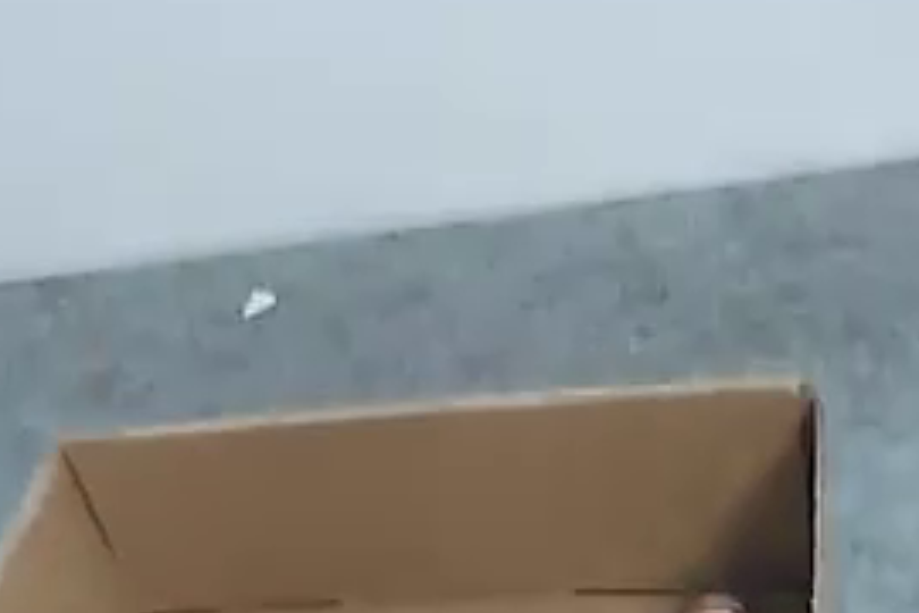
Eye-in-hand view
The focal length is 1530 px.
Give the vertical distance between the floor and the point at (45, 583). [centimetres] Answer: It's 3.7 cm up.
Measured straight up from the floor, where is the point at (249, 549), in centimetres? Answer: Its height is 2.1 cm.
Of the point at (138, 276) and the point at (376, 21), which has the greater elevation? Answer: It's the point at (376, 21).
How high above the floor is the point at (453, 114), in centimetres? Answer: It's 3.4 cm up.
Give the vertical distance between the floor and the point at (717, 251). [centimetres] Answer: It's 0.0 cm up.
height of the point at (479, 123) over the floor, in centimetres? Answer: It's 3.0 cm up.
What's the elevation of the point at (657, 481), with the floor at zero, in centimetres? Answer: Its height is 3.3 cm.
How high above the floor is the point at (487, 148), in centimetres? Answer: It's 2.2 cm up.
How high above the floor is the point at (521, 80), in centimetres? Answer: It's 4.1 cm up.
